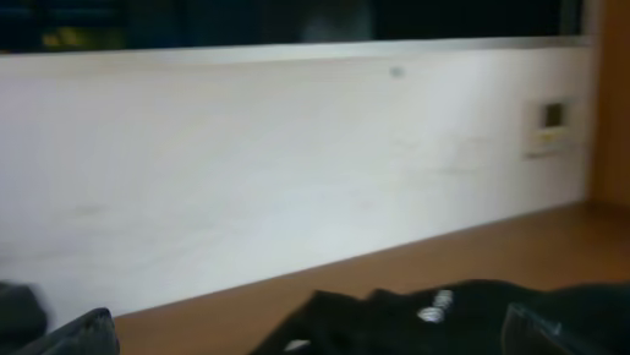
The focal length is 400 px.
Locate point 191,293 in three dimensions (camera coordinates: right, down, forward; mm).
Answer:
(-199, 186, 631)

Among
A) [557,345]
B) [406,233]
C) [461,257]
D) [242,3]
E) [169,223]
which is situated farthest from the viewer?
[406,233]

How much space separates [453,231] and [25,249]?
750 millimetres

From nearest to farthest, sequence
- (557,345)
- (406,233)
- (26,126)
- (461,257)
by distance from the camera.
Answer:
(557,345) < (26,126) < (461,257) < (406,233)

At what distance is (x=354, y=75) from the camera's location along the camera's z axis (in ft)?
2.25

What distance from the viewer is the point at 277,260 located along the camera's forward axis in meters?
0.68

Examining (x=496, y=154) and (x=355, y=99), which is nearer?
(x=355, y=99)

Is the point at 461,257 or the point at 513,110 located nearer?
the point at 461,257

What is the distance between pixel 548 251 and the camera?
2.329ft

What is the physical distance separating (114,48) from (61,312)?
393mm

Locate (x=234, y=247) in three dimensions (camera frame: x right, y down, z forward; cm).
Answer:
(-13.3, 11.6, 65.0)

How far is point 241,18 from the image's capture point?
2.165ft

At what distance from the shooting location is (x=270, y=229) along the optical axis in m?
0.67

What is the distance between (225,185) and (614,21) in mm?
941

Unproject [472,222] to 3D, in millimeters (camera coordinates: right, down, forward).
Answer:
(339, 96, 853)

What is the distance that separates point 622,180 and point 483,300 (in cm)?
65.3

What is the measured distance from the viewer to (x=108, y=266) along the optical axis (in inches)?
22.70

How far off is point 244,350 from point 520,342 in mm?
463

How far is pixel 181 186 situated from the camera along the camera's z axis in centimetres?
60.1

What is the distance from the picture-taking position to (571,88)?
90.8 cm

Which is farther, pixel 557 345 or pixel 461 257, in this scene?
pixel 461 257

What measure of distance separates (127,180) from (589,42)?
102.0 cm

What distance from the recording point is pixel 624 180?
930 mm
